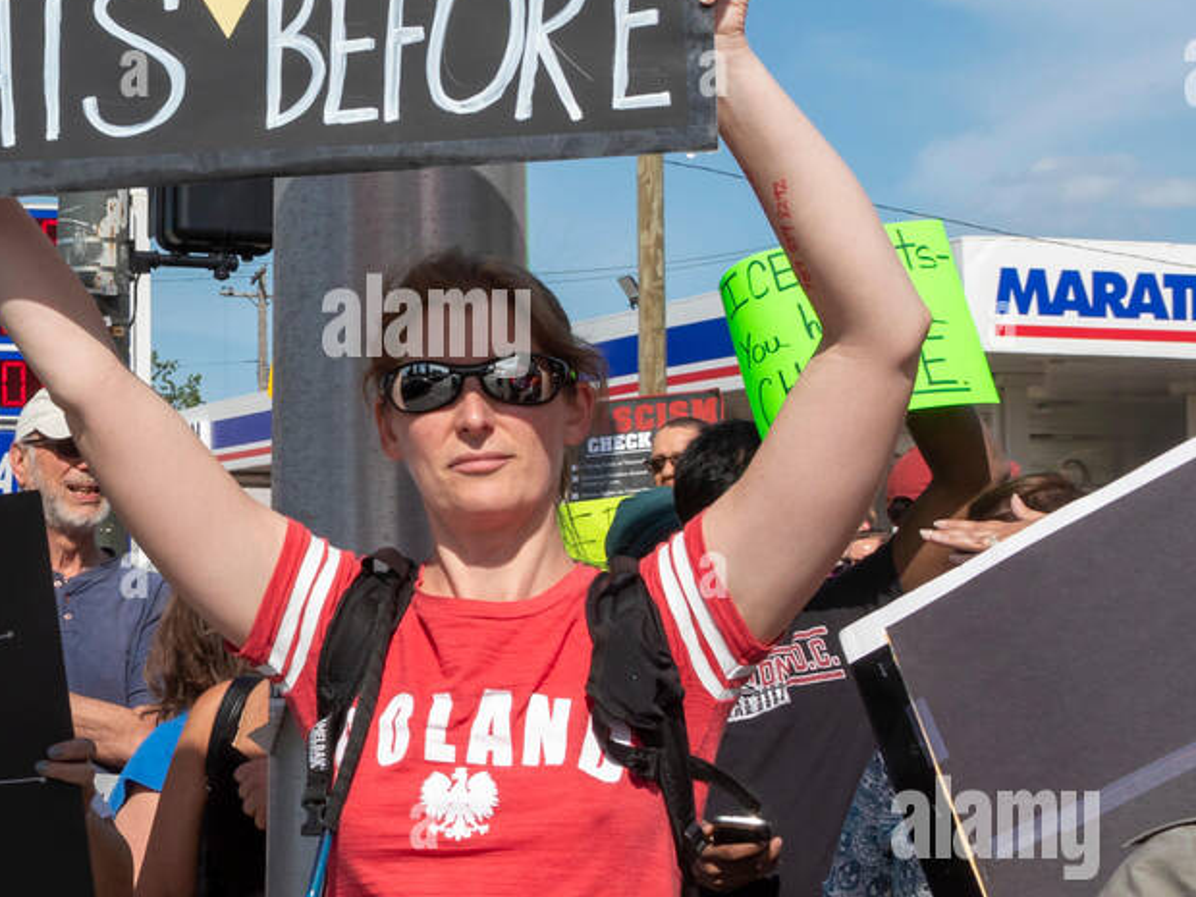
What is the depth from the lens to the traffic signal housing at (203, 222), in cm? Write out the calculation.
Opposite edges: (148, 228), (273, 228)
Physical size parallel to the image plane: about 32.2 cm
Size in pixels = 273 - 148 = 125 px
Focal length: about 2150 px
Distance from the camera = focal length * physical size / size in pixels = 2150 * 32.2 / 125 = 553.8 cm
